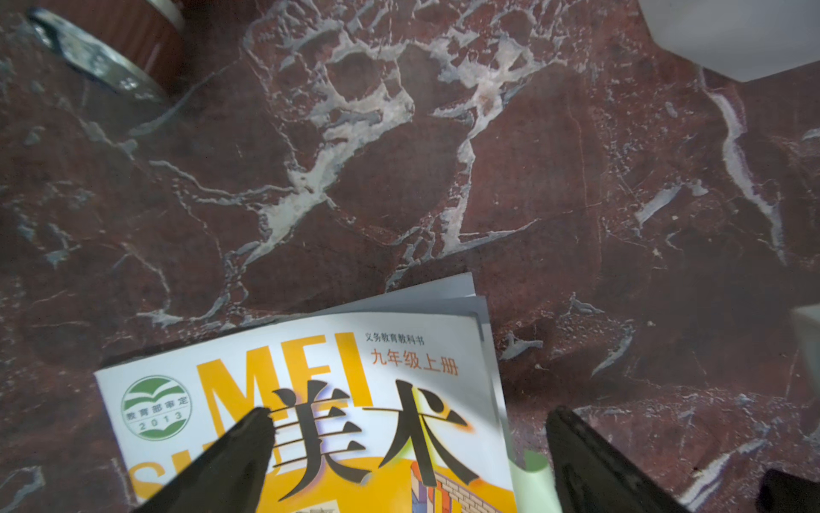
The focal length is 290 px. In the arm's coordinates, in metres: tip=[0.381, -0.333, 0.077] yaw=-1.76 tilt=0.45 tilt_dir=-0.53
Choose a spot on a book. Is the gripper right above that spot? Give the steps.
Book: pixel (374, 376)
Spot straight below the gripper: (396, 370)
Gap right in the image: about -0.010 m
Gap up in the image: about -0.005 m
Image right, in the arm's axes = (cos(yaw), sin(yaw)) = (cos(-1.76), sin(-1.76)) = (-0.188, -0.982)
Image up, in the arm's axes = (-sin(yaw), cos(yaw)) = (0.982, -0.188)
Move = gap right * image right + gap up * image up = -0.010 * (-0.188, -0.982) + (-0.005) * (0.982, -0.188) = (-0.003, 0.011) m
Target = tip + move = (0.381, -0.333) + (-0.003, 0.011) = (0.378, -0.322) m
Distance to move = sqrt((-0.003)^2 + 0.011^2) = 0.011 m
Lined up (within 0.02 m)? 0.011 < 0.02, so yes
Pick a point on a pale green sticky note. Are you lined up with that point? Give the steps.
Pale green sticky note: pixel (534, 482)
Spot straight below the gripper: (396, 370)
Gap right in the image: about 0.046 m
Gap up in the image: about -0.028 m
Image right, in the arm's axes = (cos(yaw), sin(yaw)) = (cos(-1.76), sin(-1.76)) = (-0.188, -0.982)
Image up, in the arm's axes = (-sin(yaw), cos(yaw)) = (0.982, -0.188)
Move = gap right * image right + gap up * image up = 0.046 * (-0.188, -0.982) + (-0.028) * (0.982, -0.188) = (-0.036, -0.040) m
Target = tip + move = (0.381, -0.333) + (-0.036, -0.040) = (0.345, -0.373) m
Distance to move = sqrt((-0.036)^2 + (-0.040)^2) = 0.054 m
Lined up (within 0.02 m)? 0.054 >= 0.02, so no
